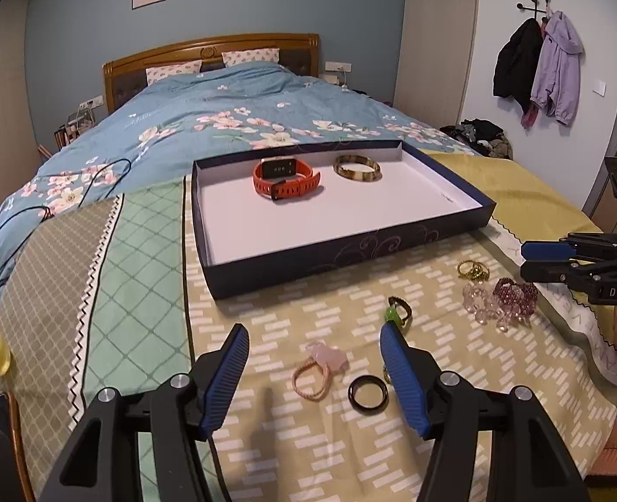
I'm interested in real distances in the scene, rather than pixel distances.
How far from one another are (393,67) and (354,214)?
8.992 feet

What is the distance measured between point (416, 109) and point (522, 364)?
257.6 cm

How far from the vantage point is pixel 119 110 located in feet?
3.836

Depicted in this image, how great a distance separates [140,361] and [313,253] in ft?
0.447

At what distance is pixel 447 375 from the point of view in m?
0.071

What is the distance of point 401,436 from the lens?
112 mm

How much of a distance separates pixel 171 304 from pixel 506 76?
6.362 ft

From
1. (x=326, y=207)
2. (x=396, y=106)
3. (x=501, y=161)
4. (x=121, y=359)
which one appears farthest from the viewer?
(x=396, y=106)

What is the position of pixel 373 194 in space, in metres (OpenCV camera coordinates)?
(0.074, -0.065, 0.295)

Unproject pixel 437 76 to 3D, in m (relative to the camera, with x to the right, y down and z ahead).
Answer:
(1.081, -1.491, 1.735)

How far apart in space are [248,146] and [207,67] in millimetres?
1737

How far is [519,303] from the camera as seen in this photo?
0.169 meters

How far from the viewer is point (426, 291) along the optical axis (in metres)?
0.190

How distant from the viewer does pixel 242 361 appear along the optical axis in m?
0.107

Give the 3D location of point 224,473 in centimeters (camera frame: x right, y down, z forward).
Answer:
(-4.2, 10.8, 9.3)

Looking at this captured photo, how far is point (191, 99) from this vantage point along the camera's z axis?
1009 millimetres

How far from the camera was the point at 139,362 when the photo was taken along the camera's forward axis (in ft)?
0.435

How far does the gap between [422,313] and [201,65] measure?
2.227m

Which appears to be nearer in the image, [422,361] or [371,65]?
[422,361]

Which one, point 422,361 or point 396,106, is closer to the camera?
point 422,361

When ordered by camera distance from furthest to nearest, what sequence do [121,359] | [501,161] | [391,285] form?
[501,161], [391,285], [121,359]

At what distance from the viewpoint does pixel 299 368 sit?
143mm

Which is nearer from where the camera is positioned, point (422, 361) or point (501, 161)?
point (422, 361)
